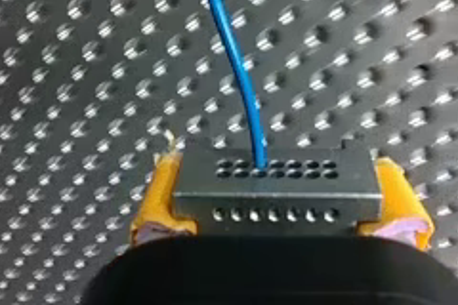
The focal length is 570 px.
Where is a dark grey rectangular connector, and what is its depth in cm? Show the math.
Position in the image: (313, 195)
Endpoints: (176, 188), (378, 188)
Span in the image = 378 - 176 = 202 px
Physical span ≈ 3.9 cm
Distance from the camera = focal length * physical span / span in the image = 570 * 3.9 / 202 = 11.0 cm
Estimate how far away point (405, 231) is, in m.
0.114
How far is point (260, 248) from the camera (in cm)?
8.1
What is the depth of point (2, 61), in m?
0.266
